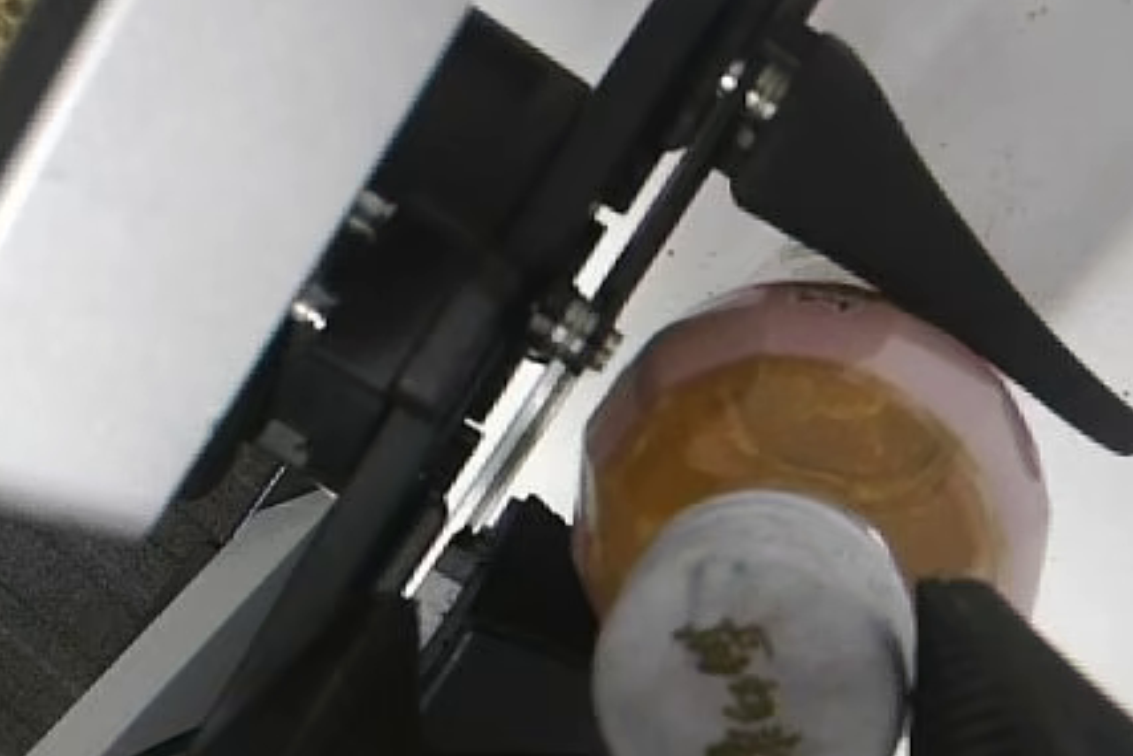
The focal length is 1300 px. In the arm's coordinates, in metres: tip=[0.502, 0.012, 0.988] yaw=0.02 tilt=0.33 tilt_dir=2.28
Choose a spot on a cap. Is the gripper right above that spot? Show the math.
Cap: pixel (754, 664)
Where the gripper would land: (669, 680)
Gap right in the picture: about 0.008 m
Gap up in the picture: about 0.002 m
Picture right, in the arm's axes = (cos(yaw), sin(yaw)) = (cos(0.02), sin(0.02)) = (1.000, 0.020)
Picture up, in the arm's axes = (-sin(yaw), cos(yaw)) = (-0.020, 1.000)
Move = gap right * picture right + gap up * picture up = 0.008 * (1.000, 0.020) + 0.002 * (-0.020, 1.000) = (0.008, 0.002) m
New position = tip + move = (0.502, 0.012) + (0.008, 0.002) = (0.510, 0.014) m
Distance to move = sqrt(0.008^2 + 0.002^2) = 0.008 m
Lined up (within 0.02 m)? 0.008 < 0.02, so yes
